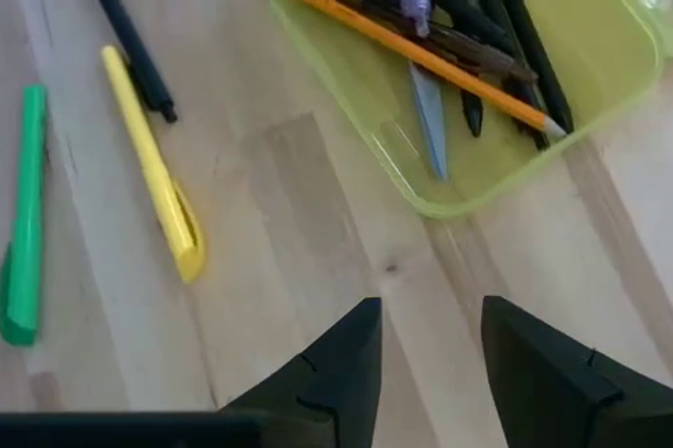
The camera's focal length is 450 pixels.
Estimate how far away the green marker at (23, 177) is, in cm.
23.8
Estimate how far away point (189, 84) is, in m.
0.24
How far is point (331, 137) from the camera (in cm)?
23.6
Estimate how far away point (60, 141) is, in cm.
23.9
